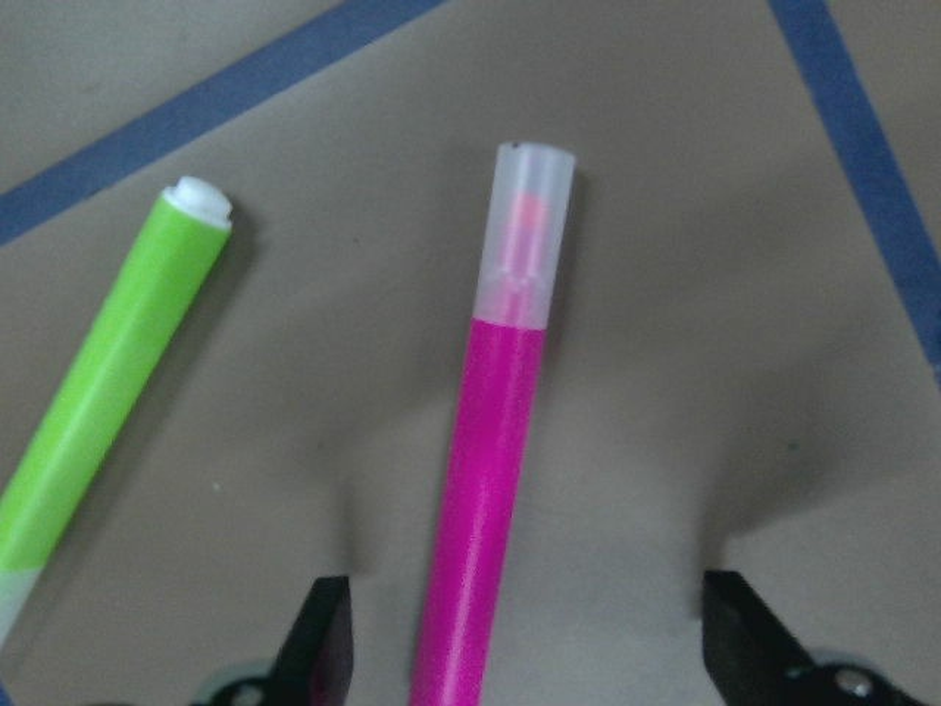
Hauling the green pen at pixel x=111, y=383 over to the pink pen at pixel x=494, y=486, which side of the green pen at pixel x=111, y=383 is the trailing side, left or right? Left.
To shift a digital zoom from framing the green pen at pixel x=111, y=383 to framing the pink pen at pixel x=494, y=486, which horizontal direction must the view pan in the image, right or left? Right.
